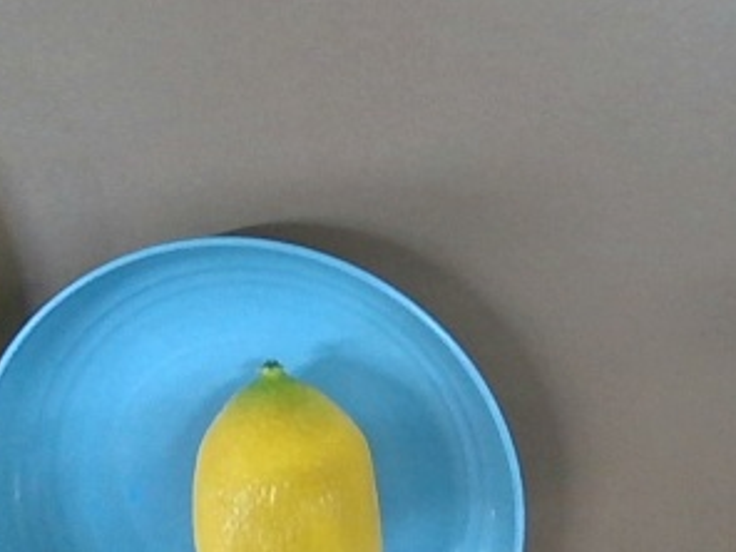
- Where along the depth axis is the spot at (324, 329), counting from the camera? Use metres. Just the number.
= 0.335
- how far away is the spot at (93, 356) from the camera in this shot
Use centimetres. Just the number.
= 34.7
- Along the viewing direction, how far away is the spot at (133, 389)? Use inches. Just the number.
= 13.9
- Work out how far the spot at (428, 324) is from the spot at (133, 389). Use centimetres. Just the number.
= 11.3
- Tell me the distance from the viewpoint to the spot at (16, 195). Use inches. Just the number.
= 13.9
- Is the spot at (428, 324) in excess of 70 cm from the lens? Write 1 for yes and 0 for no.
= 0
